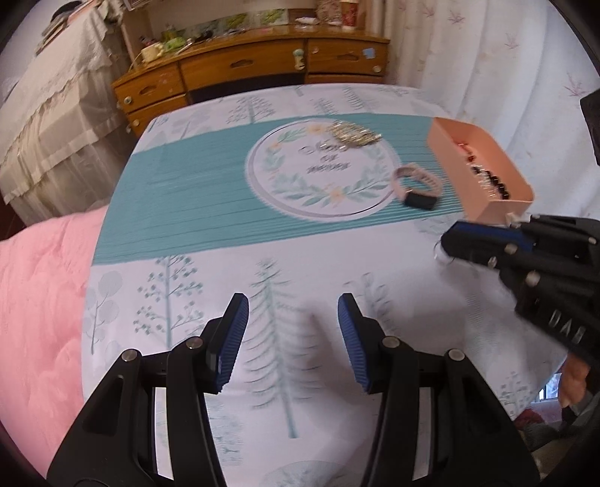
Question: Compute the depth of point x=217, y=401 in camera coordinates.
(a) 21.1cm (b) 14.5cm
Answer: b

Question: From the camera, how far is point x=168, y=66?
(a) 32.5cm (b) 63.0cm
Answer: b

Question: For this photo, is point x=116, y=132 or point x=383, y=59 closer to the camera?
(a) point x=383, y=59 (b) point x=116, y=132
Answer: a

Question: What's the camera depth reading for point x=388, y=136?
(a) 31.2cm (b) 244.8cm (c) 62.0cm (d) 123.2cm
Answer: a

Question: Let me know the depth of point x=418, y=274.
(a) 19.6cm (b) 7.1cm (c) 11.8cm (d) 32.4cm
Answer: a

Question: How far off is point x=307, y=140 from whoever took this picture?
(a) 30.8cm (b) 17.4cm (c) 97.0cm (d) 54.7cm
Answer: a

Question: Using depth, how far is point x=418, y=274 from point x=168, y=66?
(a) 234.8cm (b) 156.2cm (c) 103.9cm (d) 69.1cm
Answer: c

